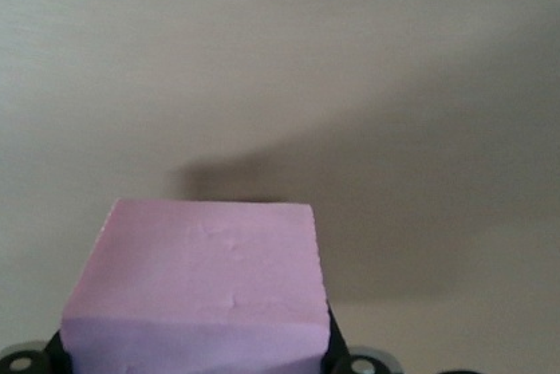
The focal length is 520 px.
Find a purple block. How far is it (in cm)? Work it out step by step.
Position in the image: (197, 318)
Opposite edges: (62, 325), (328, 325)
Apparent span = 328 - 62 = 266 px
Physical span ~ 6.0 cm
Distance = focal length * physical span / apparent span = 520 * 6.0 / 266 = 11.7 cm
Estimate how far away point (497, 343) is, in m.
0.212
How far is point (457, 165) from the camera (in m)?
0.190
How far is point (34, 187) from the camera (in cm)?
20.3
